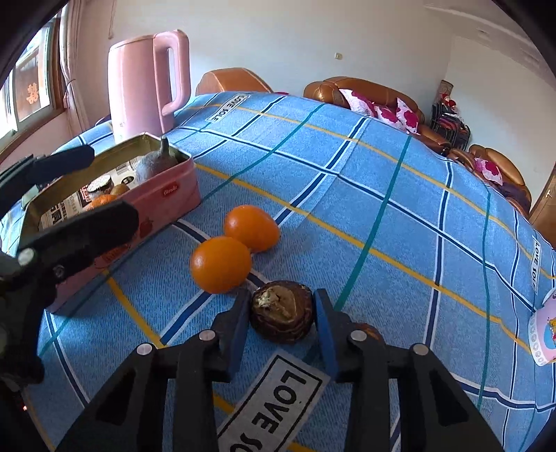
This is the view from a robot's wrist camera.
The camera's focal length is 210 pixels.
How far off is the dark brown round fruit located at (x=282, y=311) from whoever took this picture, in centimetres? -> 10.3
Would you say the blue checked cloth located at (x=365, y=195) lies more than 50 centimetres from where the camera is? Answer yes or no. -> No
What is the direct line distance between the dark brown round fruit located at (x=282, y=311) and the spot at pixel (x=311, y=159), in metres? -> 0.203
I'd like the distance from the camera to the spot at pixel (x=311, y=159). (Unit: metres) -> 0.251
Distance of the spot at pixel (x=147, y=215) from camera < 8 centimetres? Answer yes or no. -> No
